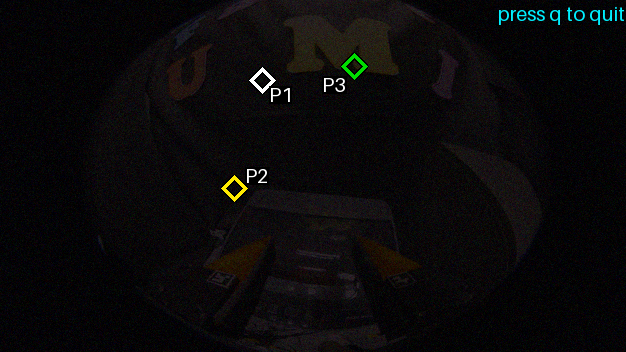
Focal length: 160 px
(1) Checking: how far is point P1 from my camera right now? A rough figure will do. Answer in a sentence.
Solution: That's 42 centimetres.
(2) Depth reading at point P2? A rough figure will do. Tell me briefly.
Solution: About 76 centimetres.
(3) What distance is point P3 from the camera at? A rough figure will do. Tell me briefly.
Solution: Looks like 37 centimetres.
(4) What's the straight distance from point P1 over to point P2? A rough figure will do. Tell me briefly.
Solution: roughly 62 centimetres
